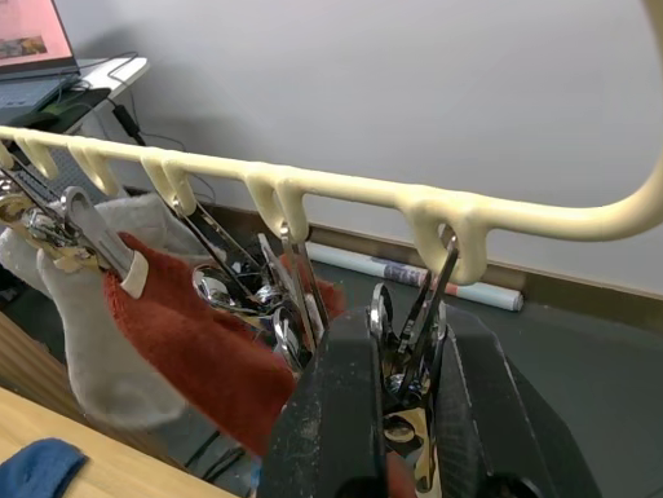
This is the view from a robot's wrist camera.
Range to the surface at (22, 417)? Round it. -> 41 centimeters or so.
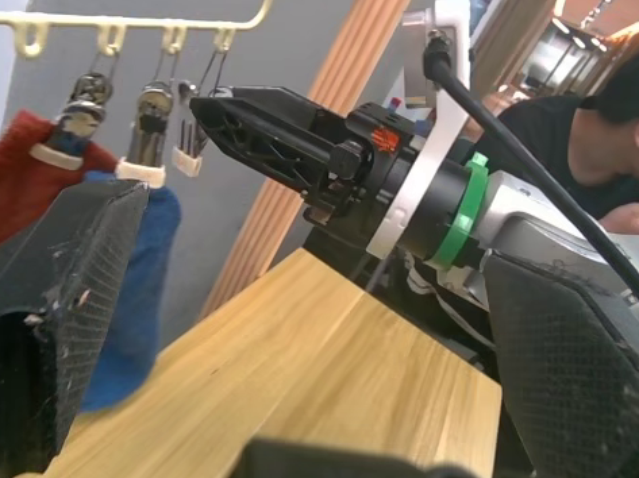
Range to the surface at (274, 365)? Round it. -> 51 centimeters or so.
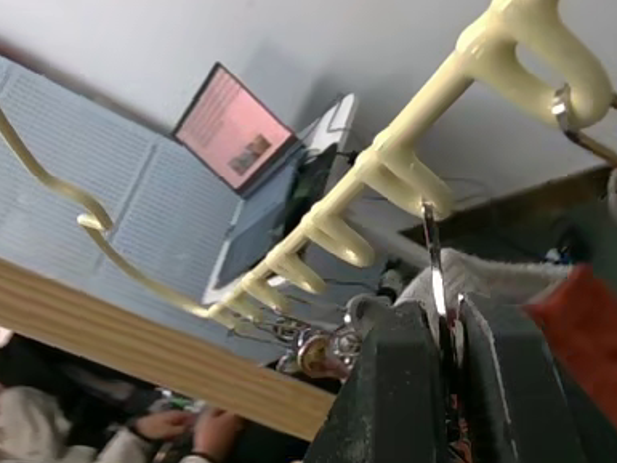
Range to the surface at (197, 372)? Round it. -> 54 centimeters or so.
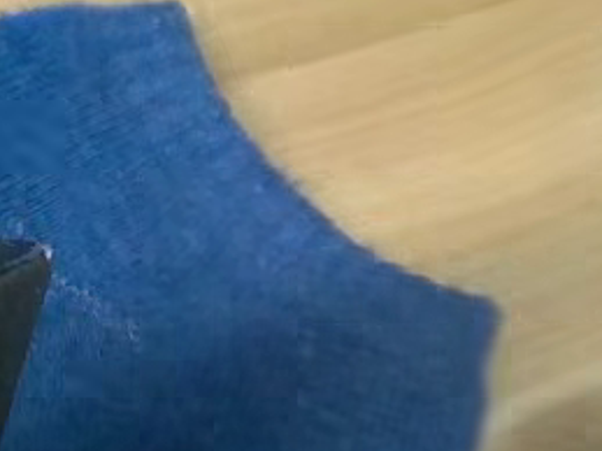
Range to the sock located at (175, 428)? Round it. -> 12 centimeters or so.
